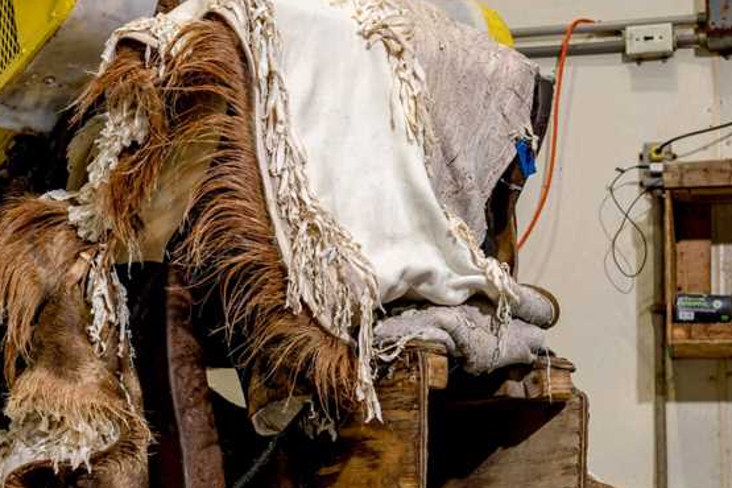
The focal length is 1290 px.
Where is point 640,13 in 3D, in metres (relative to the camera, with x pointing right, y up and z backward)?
(0.80, 0.67, -3.86)

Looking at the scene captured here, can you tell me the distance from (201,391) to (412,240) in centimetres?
41

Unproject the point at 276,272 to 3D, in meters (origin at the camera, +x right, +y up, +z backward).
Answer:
(-0.13, -0.04, -1.87)

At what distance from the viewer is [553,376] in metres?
2.23

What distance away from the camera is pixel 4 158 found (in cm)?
231

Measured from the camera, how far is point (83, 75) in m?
2.19

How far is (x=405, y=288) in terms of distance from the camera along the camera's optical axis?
2009 millimetres

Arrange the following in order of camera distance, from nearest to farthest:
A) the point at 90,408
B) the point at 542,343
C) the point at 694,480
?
1. the point at 90,408
2. the point at 542,343
3. the point at 694,480

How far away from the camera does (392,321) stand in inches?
77.7

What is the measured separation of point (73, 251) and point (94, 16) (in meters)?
0.42

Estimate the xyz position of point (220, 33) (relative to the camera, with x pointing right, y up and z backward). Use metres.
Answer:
(-0.22, 0.31, -1.93)

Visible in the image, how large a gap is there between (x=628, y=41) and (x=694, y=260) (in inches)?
26.1

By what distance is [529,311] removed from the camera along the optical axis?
225cm

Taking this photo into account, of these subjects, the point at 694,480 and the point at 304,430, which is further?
the point at 694,480

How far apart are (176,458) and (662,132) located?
233 cm

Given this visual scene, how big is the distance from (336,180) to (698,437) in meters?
2.01

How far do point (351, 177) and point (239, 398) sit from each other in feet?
6.34

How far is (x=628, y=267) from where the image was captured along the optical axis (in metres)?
3.73

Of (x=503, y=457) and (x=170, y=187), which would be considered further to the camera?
(x=503, y=457)

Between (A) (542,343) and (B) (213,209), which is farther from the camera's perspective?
(A) (542,343)

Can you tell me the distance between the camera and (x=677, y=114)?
149 inches

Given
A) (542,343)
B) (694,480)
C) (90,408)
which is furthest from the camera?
(694,480)

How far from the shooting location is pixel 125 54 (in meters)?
1.92
